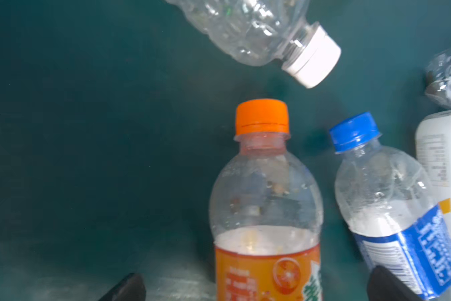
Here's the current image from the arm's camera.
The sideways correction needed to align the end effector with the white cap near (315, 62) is 3.7 cm to the right.
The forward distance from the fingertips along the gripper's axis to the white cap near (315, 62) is 7.6 cm.
